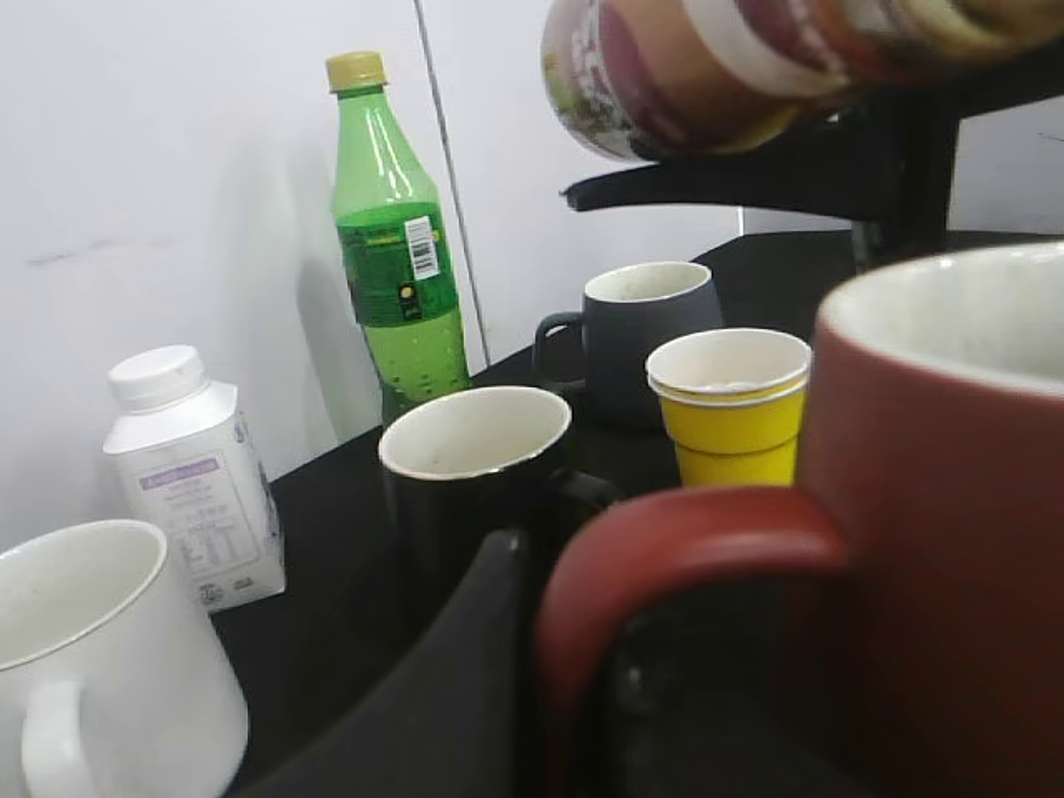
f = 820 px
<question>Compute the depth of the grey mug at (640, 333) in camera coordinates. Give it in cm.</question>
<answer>It's about 46.4 cm away.</answer>
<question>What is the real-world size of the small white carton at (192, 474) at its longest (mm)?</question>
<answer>Around 125 mm long.</answer>
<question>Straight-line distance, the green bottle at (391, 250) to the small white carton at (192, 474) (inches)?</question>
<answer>roughly 6.2 in</answer>
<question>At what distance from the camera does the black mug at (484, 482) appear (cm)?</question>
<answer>The black mug at (484, 482) sits about 30.0 cm away.</answer>
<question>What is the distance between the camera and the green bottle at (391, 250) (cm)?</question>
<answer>Close to 44.4 cm.</answer>
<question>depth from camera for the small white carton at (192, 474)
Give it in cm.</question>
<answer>Estimated at 36.3 cm.</answer>
